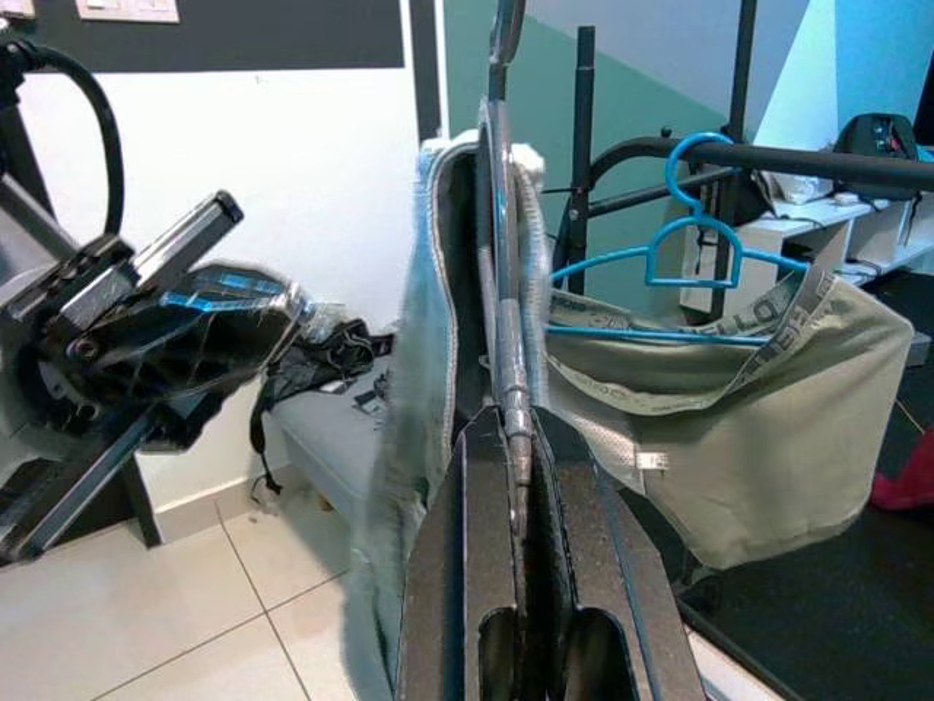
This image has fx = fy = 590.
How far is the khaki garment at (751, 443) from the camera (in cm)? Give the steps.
Actual size ≈ 19.5 cm
Endpoints: (720, 323), (779, 552)
Size in pixels = √((779 - 720)² + (552 - 323)²) = 236 px
Distance from the camera = focal length × actual size / size in pixels = 590 × 19.5 / 236 = 48.8 cm
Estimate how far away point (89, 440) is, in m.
0.174
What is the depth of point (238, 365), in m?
0.164
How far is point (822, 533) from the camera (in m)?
0.468
